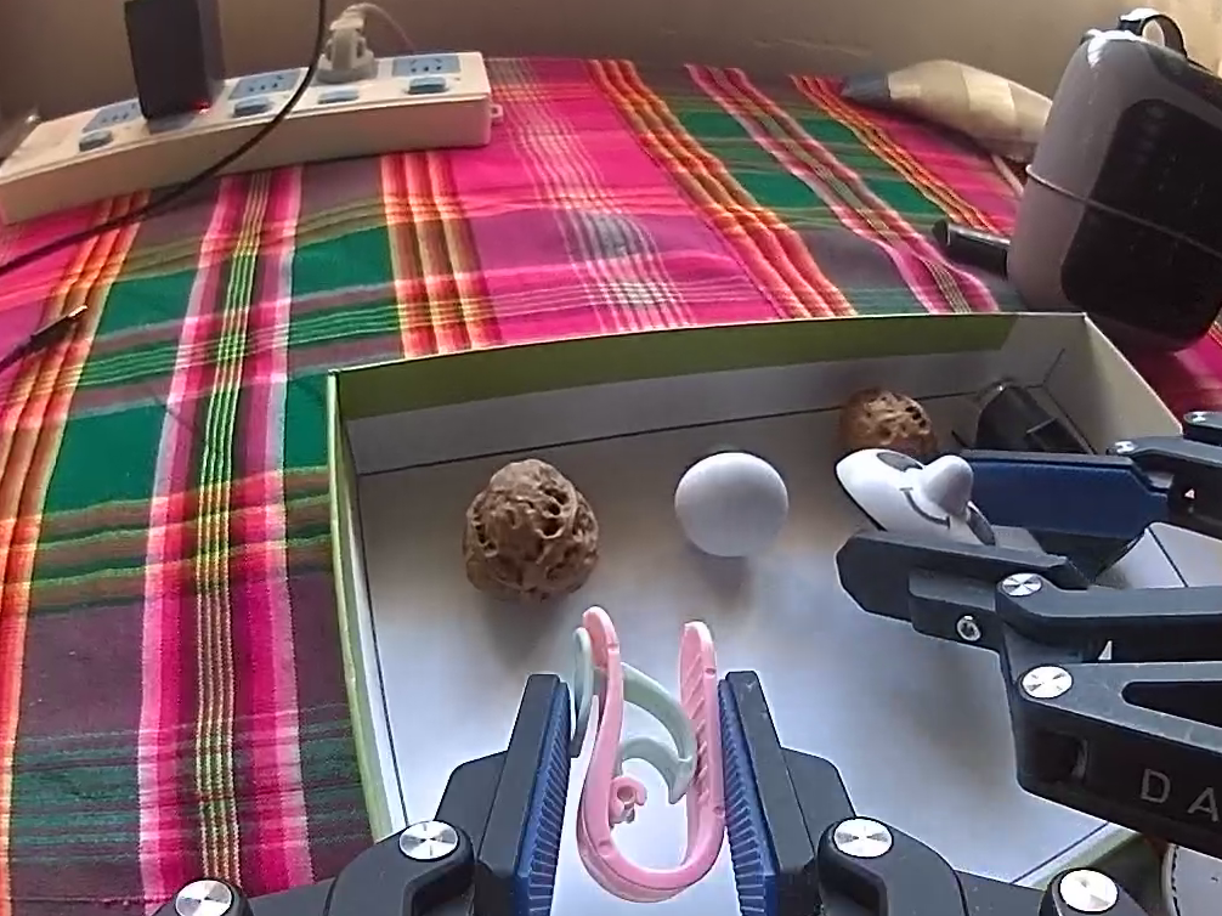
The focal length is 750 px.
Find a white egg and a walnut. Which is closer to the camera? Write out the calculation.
White egg: at (730, 503), depth ≈ 16.7 cm
Walnut: at (530, 530), depth ≈ 14.7 cm
Compare the depths: 14.7 < 16.7
Closer: walnut
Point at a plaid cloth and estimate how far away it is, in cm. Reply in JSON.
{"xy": [152, 434], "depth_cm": 18.0}
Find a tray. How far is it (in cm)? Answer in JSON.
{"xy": [711, 365], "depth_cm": 19.0}
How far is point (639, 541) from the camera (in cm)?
17.9
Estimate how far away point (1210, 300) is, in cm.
25.0
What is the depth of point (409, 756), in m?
0.14
